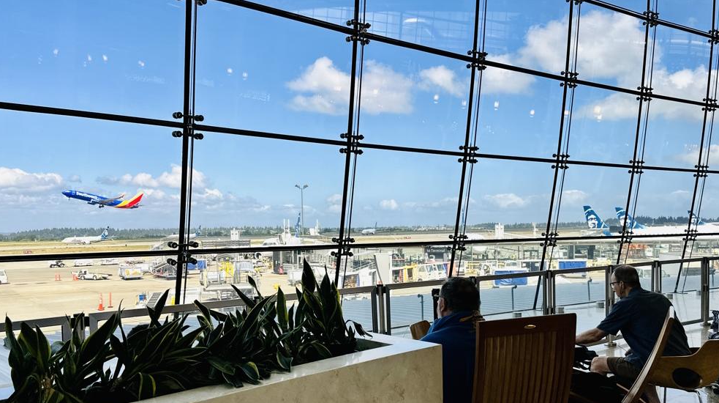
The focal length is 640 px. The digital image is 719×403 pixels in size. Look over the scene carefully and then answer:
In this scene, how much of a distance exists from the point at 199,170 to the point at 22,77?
4.64 ft

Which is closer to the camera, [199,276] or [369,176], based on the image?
[199,276]

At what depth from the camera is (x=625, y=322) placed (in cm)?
373

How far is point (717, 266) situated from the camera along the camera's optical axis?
26.2ft

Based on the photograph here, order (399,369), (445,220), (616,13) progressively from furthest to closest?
1. (616,13)
2. (445,220)
3. (399,369)

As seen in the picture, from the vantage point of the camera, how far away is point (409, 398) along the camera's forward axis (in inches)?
85.6

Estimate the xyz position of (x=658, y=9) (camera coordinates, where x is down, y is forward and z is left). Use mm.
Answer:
(-2637, 8748, -4108)

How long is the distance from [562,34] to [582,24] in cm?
40

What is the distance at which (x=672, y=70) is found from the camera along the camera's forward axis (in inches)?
352

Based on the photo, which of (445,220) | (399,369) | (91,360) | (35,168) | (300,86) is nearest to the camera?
(91,360)

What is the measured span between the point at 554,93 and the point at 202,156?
15.2 feet

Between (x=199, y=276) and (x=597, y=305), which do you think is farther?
(x=597, y=305)

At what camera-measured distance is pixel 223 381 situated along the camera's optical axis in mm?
1815

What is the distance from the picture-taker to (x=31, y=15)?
450 centimetres

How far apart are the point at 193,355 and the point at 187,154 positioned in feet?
11.1

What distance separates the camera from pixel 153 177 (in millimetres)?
4997

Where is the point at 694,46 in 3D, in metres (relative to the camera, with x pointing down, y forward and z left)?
(-2.24, 9.23, -4.85)

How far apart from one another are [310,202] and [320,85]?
1.10 metres

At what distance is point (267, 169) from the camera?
5.66 meters

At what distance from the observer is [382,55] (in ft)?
20.5

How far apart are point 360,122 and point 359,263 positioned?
1.35 meters

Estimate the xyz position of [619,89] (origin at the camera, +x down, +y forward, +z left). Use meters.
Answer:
(-1.46, 8.35, -3.40)

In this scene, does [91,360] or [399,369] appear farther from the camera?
[399,369]
